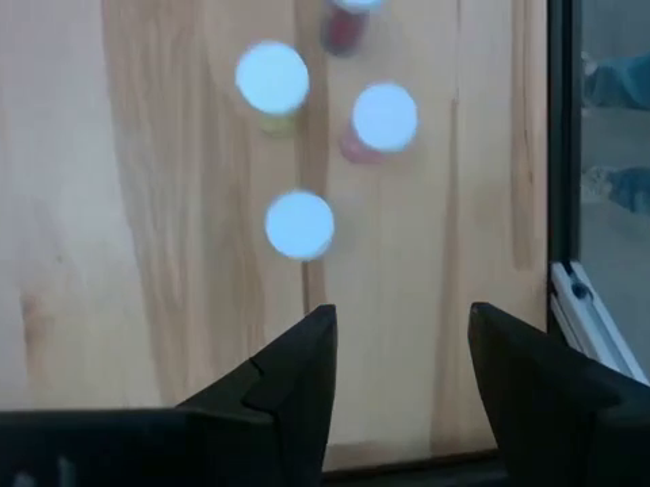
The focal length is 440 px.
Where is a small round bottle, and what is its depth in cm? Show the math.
Location: (272, 80)
Endpoints: (253, 46), (294, 114)
Size in the image = √((294 - 253)² + (114 - 46)²) = 79 px
Physical size ≈ 2.8 cm
Distance = focal length · physical size / size in the image = 440 · 2.8 / 79 = 15.6 cm
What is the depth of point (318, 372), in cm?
8.0
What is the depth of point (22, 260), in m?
0.20
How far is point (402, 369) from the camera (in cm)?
24.4
